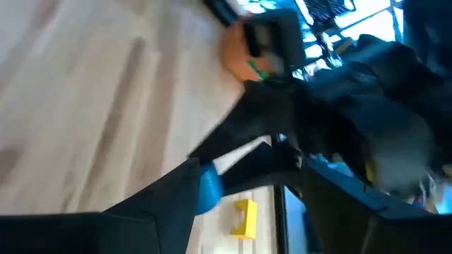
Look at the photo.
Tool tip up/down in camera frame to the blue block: down
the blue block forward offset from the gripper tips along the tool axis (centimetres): 3.4
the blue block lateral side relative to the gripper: left
